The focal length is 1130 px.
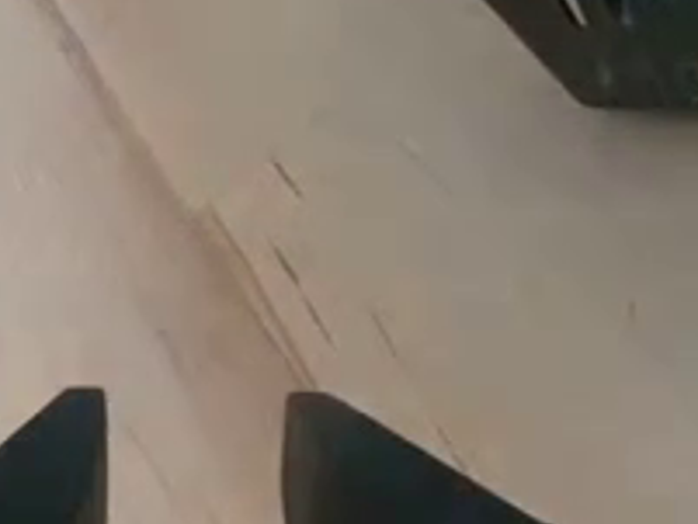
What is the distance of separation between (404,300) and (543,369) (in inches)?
1.14

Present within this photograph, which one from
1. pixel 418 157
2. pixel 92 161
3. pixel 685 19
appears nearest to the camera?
pixel 685 19

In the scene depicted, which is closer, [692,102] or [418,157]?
[692,102]

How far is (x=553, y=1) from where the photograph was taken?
0.179 metres

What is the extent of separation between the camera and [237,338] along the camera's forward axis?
0.221 metres

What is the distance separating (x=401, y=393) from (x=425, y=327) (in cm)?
1.3

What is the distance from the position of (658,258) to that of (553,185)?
24mm

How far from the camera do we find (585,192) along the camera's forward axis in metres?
0.212

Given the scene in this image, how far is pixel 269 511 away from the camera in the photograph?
0.199 meters

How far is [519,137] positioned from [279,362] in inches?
2.43

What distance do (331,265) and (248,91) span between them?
0.055 metres

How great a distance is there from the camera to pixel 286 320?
220 millimetres

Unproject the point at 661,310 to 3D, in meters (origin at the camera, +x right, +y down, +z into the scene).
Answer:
(0.048, 0.008, 0.195)

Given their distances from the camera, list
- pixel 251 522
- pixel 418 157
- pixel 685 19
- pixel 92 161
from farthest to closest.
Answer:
pixel 92 161, pixel 418 157, pixel 251 522, pixel 685 19

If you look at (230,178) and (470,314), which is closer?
(470,314)

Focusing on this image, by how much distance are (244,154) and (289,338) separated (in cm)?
4.9

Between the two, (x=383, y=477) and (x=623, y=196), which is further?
(x=623, y=196)

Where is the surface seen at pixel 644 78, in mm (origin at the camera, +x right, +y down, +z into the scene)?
(46, -30, 197)

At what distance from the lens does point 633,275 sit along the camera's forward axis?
20.0cm

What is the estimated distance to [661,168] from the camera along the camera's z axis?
8.22 inches

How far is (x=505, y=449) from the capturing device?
19.1 cm

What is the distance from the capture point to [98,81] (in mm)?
277

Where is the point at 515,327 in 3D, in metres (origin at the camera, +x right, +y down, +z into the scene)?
(0.027, 0.011, 0.202)
